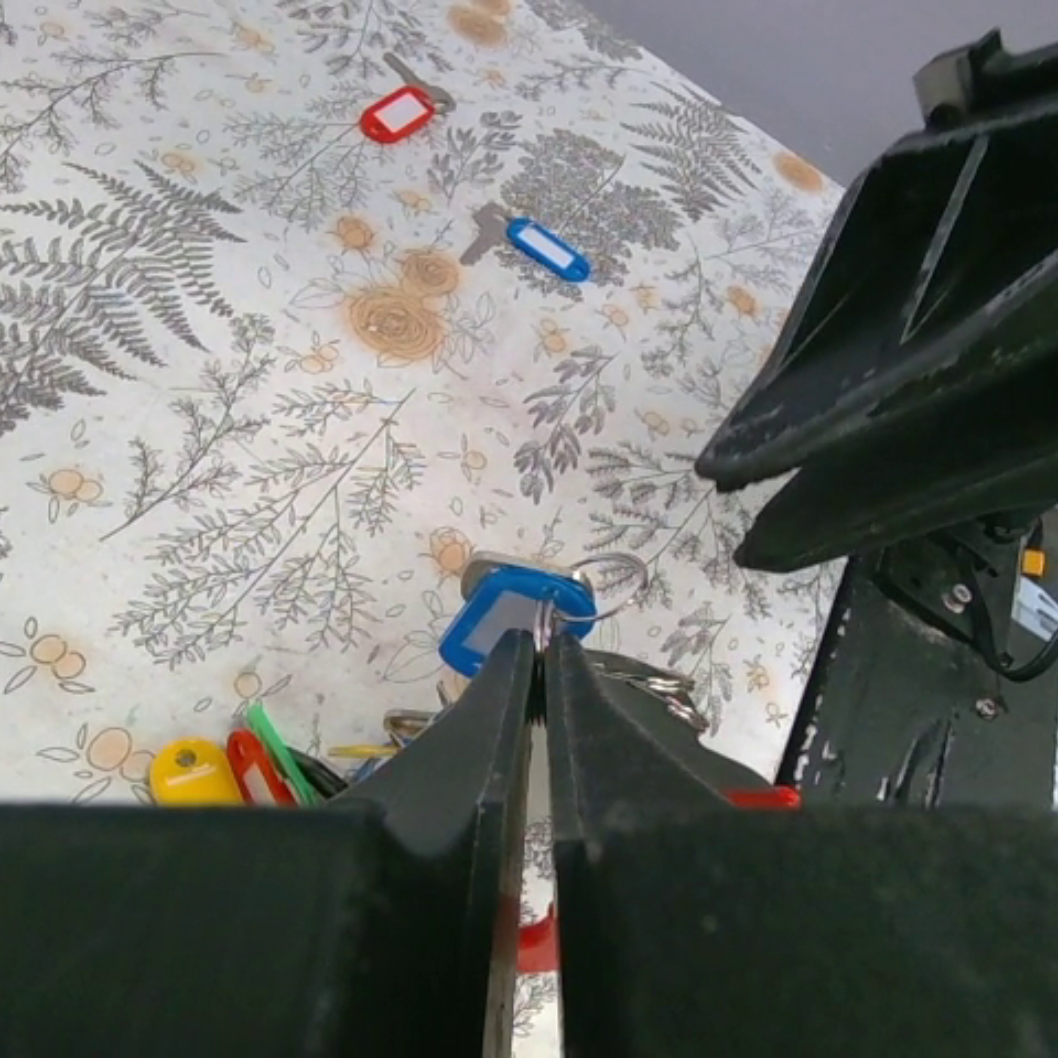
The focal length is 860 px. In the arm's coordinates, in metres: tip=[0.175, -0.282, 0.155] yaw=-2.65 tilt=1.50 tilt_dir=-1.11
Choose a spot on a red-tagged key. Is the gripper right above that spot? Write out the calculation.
Red-tagged key: pixel (406, 109)
Going straight down, the gripper lands at: (365, 857)
Error right in the image ≈ -0.031 m (as if seen from straight overhead; perspective puts the point's pixel right of the landing spot)
Error up in the image ≈ 0.377 m
Image right, in the arm's axes = (cos(yaw), sin(yaw)) = (cos(-2.65), sin(-2.65)) = (-0.882, -0.472)
Image up, in the arm's axes = (-sin(yaw), cos(yaw)) = (0.472, -0.882)
Move = error right · image right + error up · image up = -0.031 · (-0.882, -0.472) + 0.377 · (0.472, -0.882) = (0.205, -0.318) m
New position = tip + move = (0.175, -0.282) + (0.205, -0.318) = (0.380, -0.600) m
Length of the move = √(0.205² + (-0.318)²) = 0.378 m
Lined up (within 0.02 m)? 0.378 ≥ 0.02, so no
